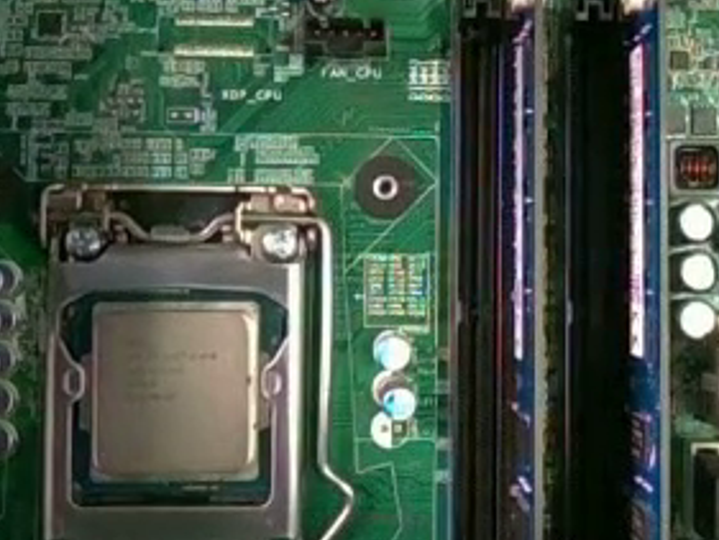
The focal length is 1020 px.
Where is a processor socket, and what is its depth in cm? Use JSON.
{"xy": [172, 362], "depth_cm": 18.3}
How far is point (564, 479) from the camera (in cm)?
18.9
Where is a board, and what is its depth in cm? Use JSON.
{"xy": [131, 55], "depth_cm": 19.2}
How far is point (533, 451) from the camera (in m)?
0.178
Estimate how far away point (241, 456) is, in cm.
18.3
